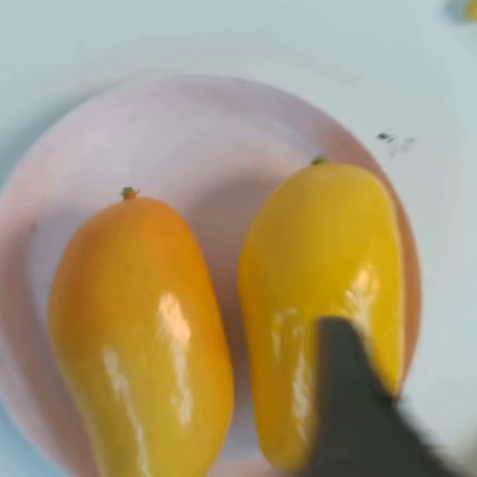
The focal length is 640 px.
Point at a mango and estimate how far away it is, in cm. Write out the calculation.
Location: (136, 330)
Endpoints: (56, 360), (220, 318)
Apparent span = sqrt((220 - 56)**2 + (360 - 318)**2) = 169 px
Actual span ~ 6.0 cm
Distance = focal length * actual span / apparent span = 640 * 6.0 / 169 = 22.7 cm
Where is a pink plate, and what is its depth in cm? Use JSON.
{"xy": [206, 143], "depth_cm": 27.7}
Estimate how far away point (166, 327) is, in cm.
21.7
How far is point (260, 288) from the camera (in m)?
0.222
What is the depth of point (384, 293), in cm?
21.5
